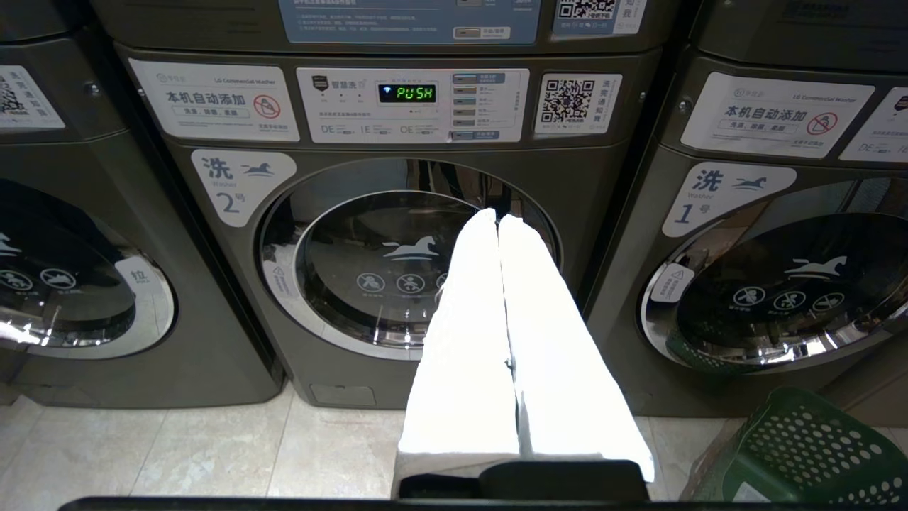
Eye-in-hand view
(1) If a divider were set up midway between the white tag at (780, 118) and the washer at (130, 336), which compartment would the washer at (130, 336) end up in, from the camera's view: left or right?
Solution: Left.
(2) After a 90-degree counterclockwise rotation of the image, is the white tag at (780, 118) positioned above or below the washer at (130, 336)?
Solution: Above.
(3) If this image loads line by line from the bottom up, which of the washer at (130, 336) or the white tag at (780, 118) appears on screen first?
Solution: The washer.
